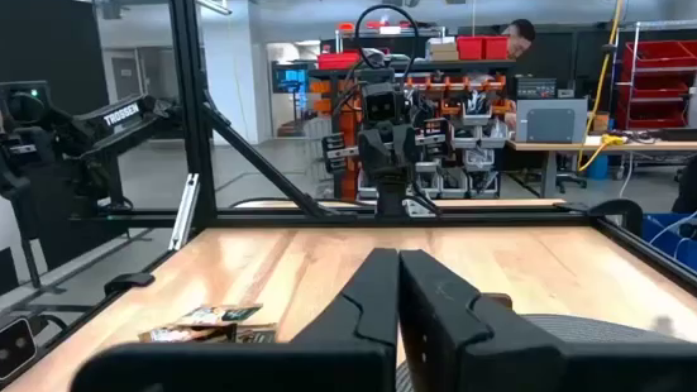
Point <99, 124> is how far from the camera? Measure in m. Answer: 0.78 meters.
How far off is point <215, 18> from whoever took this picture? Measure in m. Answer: 4.70 meters.
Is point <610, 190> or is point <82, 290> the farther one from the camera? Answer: Point <610, 190>.
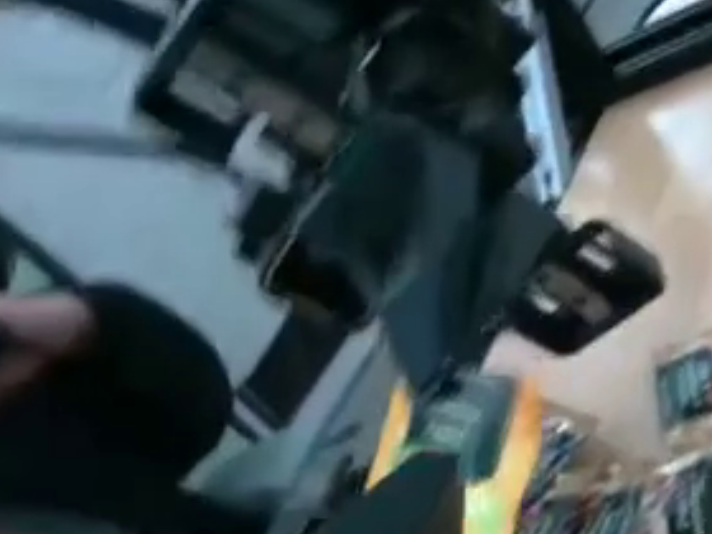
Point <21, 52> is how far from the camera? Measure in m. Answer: 1.96 meters.
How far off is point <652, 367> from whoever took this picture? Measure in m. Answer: 0.36 meters.
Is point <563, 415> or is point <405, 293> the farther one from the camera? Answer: Point <563, 415>.
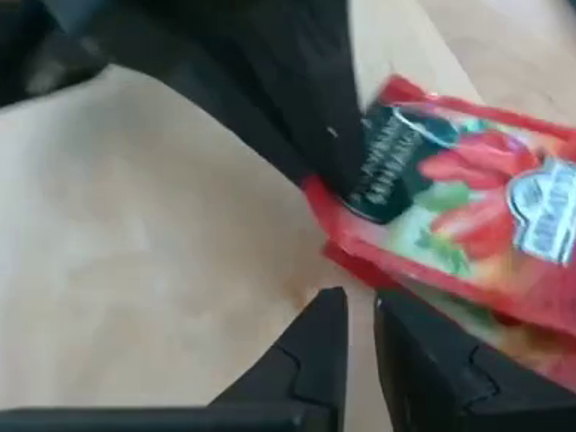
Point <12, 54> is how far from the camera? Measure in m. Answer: 0.14 meters.
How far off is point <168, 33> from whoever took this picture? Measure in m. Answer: 0.11 meters.
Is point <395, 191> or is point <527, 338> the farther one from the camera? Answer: Point <395, 191>.
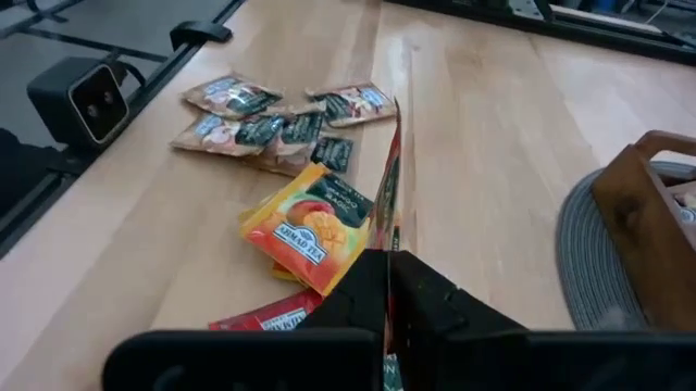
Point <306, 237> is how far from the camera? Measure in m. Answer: 0.20 meters.
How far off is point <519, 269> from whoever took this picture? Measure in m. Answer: 0.24 meters.
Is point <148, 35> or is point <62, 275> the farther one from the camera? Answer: Point <148, 35>.
